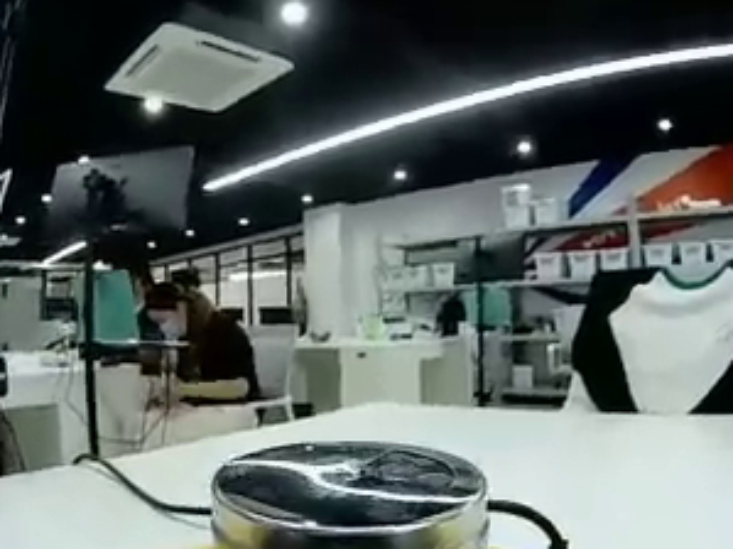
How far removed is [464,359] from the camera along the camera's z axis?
4061 mm

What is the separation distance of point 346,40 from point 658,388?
3.211 m

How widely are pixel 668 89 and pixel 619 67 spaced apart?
1274 mm

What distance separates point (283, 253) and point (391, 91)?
2.229 meters

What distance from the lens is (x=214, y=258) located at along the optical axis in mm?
5675

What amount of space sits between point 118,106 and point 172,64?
49.76 inches

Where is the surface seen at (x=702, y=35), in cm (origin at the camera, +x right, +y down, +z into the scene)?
(246.6, -182.7, 294.3)

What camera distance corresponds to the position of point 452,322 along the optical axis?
523.1cm

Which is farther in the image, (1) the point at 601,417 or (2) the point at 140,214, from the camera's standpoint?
(2) the point at 140,214

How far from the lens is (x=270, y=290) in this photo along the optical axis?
552.5 cm

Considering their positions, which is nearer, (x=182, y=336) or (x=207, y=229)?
(x=182, y=336)

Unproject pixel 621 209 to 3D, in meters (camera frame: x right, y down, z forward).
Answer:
(2.456, -0.670, 4.567)

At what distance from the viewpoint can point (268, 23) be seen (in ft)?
9.970

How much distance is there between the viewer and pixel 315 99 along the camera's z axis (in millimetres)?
4158

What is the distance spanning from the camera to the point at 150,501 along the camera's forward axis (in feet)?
1.322

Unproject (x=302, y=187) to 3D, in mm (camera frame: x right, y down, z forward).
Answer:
(-678, -941, 5499)

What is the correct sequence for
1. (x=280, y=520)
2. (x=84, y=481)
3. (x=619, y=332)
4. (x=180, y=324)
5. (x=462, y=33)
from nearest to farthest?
(x=280, y=520)
(x=84, y=481)
(x=619, y=332)
(x=180, y=324)
(x=462, y=33)

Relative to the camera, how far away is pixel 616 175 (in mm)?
4763

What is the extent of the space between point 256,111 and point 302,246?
1.716 m

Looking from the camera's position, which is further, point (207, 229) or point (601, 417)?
point (207, 229)

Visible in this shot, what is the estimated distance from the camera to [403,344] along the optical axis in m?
3.433

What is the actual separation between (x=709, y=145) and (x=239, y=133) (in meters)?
4.519

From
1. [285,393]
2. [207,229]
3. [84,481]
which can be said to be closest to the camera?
[84,481]
